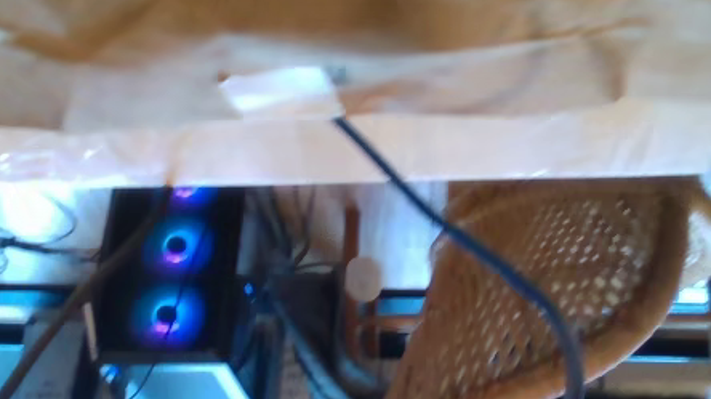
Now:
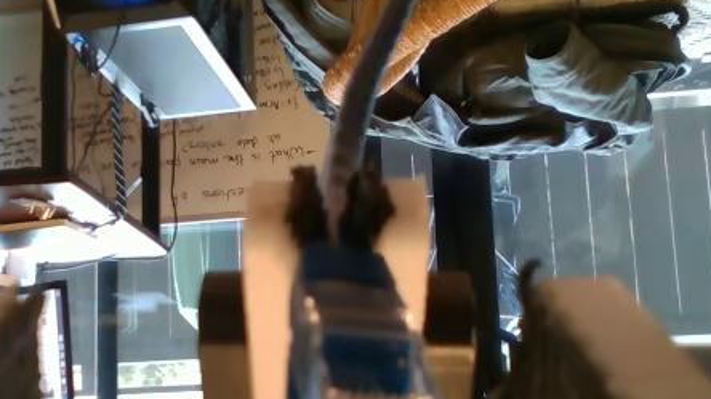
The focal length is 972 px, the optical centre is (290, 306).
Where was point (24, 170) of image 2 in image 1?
out of view
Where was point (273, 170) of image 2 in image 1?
out of view
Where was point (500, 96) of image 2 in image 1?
out of view
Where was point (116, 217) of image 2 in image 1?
out of view
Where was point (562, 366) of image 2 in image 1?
moved
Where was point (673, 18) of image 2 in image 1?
out of view
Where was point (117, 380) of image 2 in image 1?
out of view
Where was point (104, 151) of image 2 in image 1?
out of view
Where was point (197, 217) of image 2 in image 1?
out of view
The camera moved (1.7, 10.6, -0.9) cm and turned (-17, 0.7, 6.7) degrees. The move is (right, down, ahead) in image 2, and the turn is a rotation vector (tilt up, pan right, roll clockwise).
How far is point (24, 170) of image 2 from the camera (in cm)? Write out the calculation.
Match in image 1: out of view, so can't triangulate
Depth: about 173.1 cm
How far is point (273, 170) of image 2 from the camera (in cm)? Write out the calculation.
Match in image 1: out of view, so can't triangulate
Depth: about 253.1 cm
